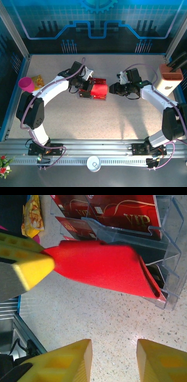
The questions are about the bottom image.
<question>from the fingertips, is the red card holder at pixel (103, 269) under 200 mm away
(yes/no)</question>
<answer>yes</answer>
